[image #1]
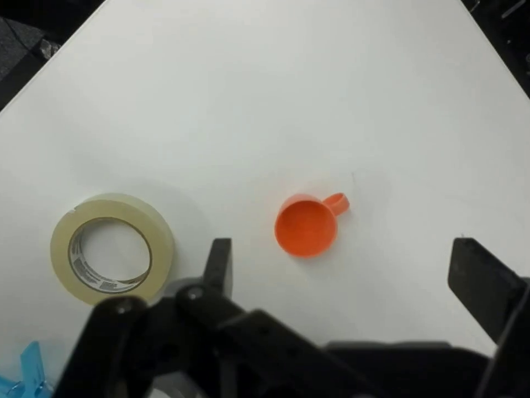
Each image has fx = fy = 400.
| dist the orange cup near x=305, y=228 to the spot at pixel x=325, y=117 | 0.114m |
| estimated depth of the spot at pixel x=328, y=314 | 0.459m |
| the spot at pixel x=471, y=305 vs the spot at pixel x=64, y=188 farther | The spot at pixel x=64, y=188 |
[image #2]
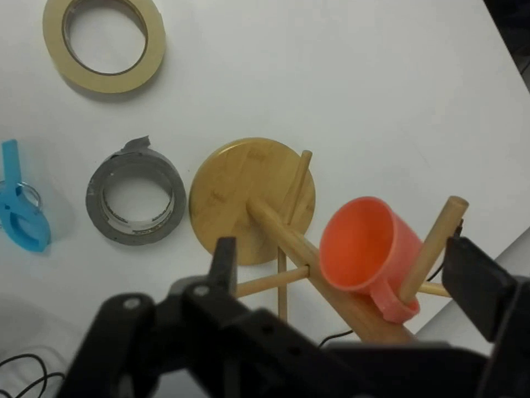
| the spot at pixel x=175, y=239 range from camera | 0.496m |
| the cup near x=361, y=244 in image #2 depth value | 0.245m |
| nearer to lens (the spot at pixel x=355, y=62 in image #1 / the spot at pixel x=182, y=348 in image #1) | The spot at pixel x=182, y=348 in image #1 |
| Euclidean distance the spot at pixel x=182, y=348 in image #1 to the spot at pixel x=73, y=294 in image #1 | 0.346m |
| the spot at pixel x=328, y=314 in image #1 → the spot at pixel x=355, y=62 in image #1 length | 0.269m |
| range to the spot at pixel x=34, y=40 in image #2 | 0.409m |
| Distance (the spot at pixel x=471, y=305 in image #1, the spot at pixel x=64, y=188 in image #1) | 0.380m |
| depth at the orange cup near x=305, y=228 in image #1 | 0.416m |
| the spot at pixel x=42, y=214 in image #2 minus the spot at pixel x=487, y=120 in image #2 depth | -0.149m |
